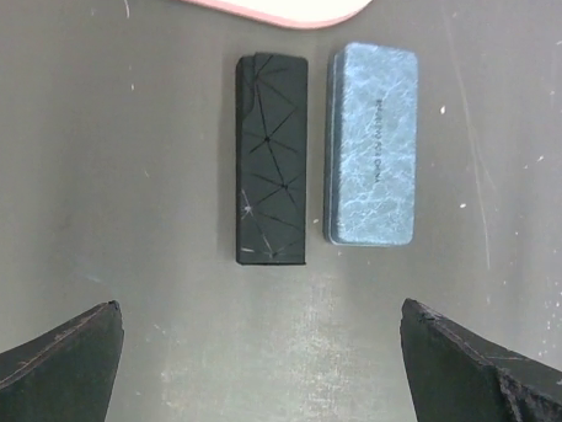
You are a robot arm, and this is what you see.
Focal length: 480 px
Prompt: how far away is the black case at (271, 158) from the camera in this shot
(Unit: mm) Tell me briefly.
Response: The black case at (271, 158) appears at a camera distance of 366mm.

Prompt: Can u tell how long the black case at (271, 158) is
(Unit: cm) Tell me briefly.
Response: Measured along its longest side, the black case at (271, 158) is about 16.2cm.

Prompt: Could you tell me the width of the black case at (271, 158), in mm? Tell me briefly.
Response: The true width of the black case at (271, 158) is 54mm.

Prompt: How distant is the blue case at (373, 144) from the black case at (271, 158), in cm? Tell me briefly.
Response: The Euclidean distance from the black case at (271, 158) to the blue case at (373, 144) measures 8.5cm.

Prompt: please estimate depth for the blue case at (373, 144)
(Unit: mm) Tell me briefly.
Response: Seen from the camera, the blue case at (373, 144) lies at a depth of 384mm.

